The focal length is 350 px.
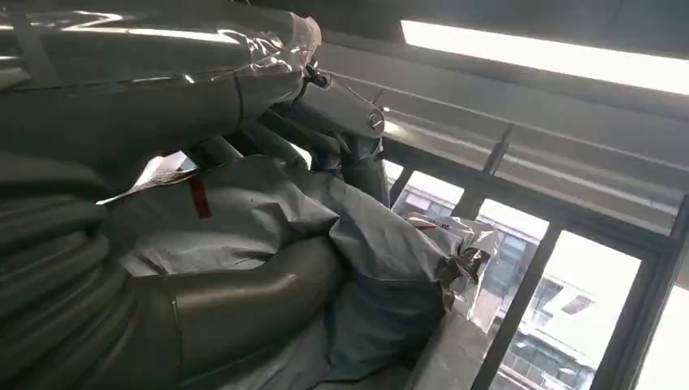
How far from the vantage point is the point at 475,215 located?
5.996 feet

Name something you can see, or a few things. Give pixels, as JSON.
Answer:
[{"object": "parcel", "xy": [244, 220]}]
